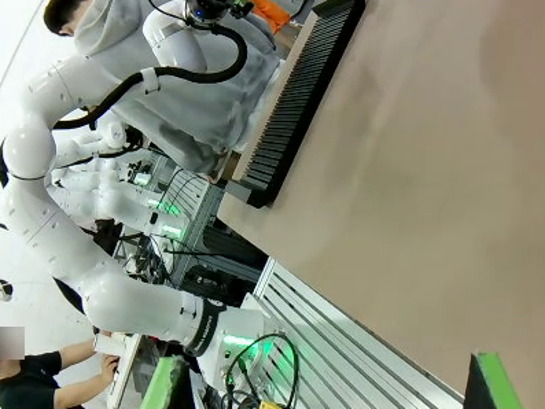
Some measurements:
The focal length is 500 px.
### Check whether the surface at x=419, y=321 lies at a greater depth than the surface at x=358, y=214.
No.

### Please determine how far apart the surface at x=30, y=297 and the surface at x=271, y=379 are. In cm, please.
About 469.0 cm.

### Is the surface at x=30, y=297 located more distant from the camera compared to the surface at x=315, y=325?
Yes.

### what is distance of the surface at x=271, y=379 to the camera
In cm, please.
About 96.1 cm.

